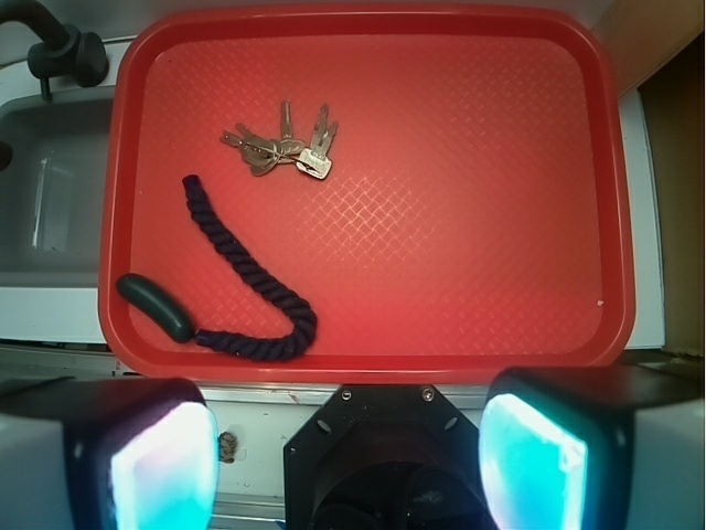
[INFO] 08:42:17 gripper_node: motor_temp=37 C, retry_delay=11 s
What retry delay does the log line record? The log line records a retry delay of 11 s.
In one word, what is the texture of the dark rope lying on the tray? Twisted
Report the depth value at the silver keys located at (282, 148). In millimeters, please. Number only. 295
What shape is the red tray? It is a rectangle with rounded corners.
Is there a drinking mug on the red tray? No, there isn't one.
